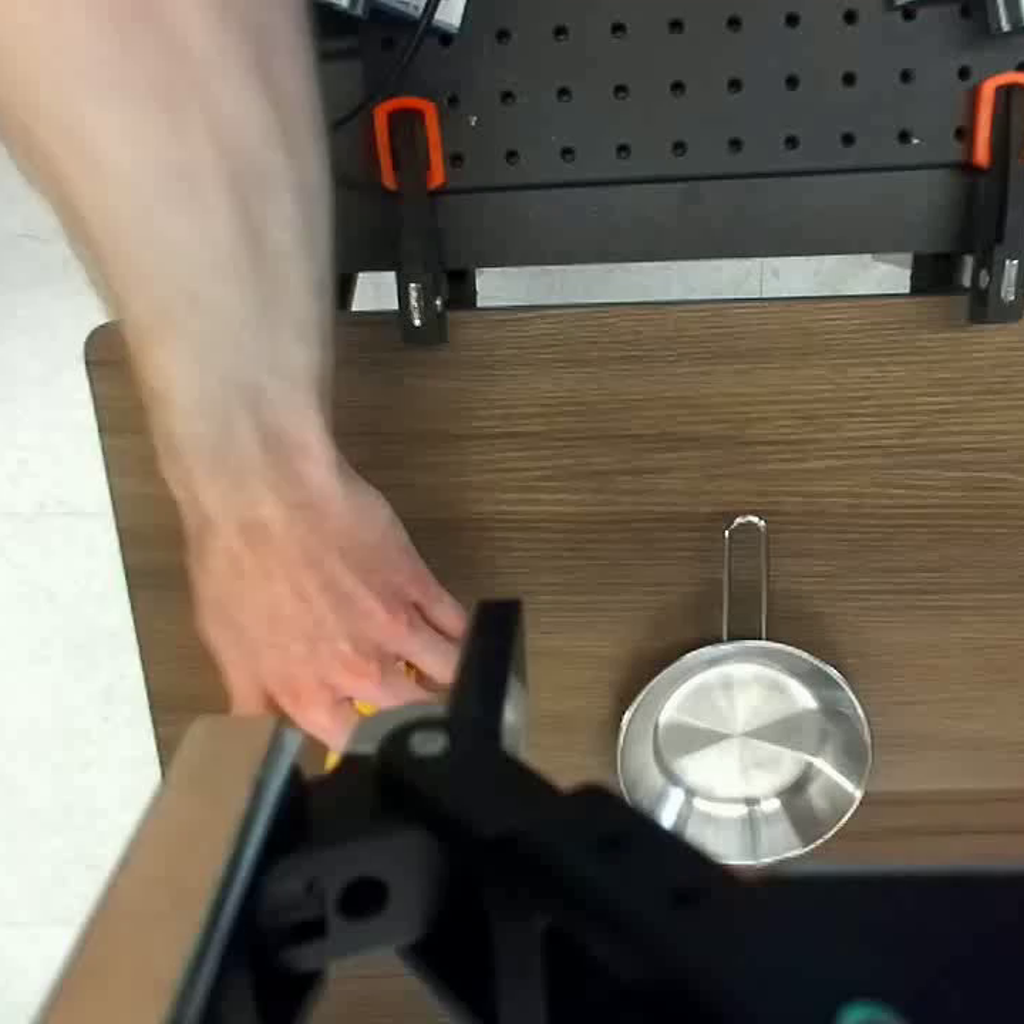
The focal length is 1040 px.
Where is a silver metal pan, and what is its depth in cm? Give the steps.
Location: (741, 727)
Edges: (681, 657), (871, 760)
Apparent span = sqrt((871 - 681)**2 + (760 - 657)**2) = 216 px
Physical span ~ 11.4 cm
Distance from the camera = focal length * physical span / apparent span = 1040 * 11.4 / 216 = 54.9 cm
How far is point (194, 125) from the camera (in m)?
0.317
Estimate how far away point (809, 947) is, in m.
0.077
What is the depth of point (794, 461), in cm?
53.2
